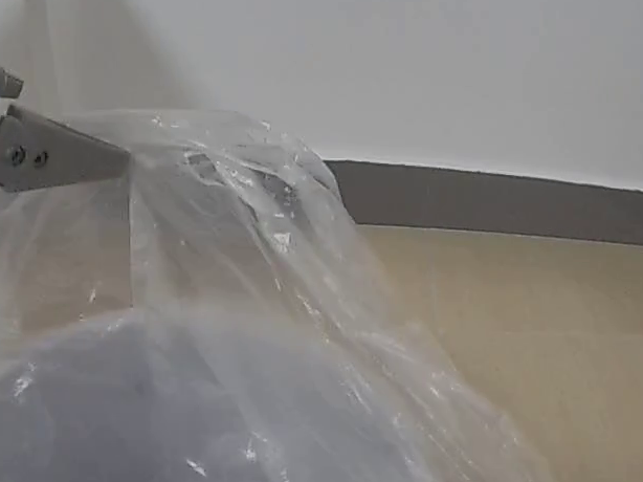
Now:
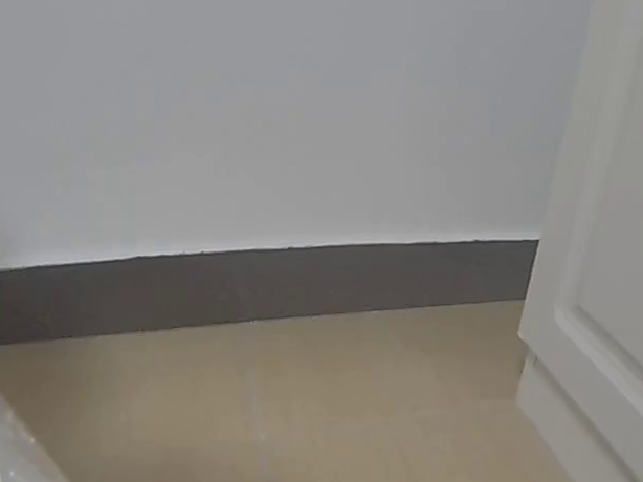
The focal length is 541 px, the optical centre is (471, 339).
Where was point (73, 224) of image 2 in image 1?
[295, 125]
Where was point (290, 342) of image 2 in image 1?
[465, 251]
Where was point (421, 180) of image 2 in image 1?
[601, 130]
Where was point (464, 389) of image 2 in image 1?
[607, 319]
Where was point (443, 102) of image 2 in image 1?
[633, 65]
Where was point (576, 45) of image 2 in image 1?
out of view
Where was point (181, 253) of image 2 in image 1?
[385, 161]
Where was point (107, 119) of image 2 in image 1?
[340, 41]
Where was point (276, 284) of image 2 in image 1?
[460, 200]
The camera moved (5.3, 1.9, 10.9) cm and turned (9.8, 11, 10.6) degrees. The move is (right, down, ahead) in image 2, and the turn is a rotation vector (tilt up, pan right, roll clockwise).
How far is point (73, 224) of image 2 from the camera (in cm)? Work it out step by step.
In image 1: (295, 125)
Lens distortion: too large to triangulate
Depth ≈ 48.6 cm
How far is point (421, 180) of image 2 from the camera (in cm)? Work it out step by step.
In image 1: (601, 130)
Lens distortion: too large to triangulate
Depth ≈ 62.9 cm
